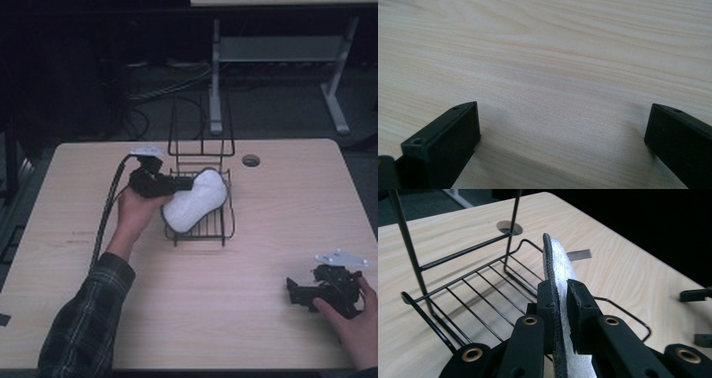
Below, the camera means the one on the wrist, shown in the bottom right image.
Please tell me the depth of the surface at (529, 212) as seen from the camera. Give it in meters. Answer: Close to 0.390 m.
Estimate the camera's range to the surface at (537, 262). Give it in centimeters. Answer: Its depth is about 28.1 cm.
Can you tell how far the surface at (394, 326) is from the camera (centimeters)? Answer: I'd say 15.9 cm.
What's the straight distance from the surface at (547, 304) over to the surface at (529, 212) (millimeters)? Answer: Roughly 356 mm in a straight line.
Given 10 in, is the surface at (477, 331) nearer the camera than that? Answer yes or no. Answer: Yes.
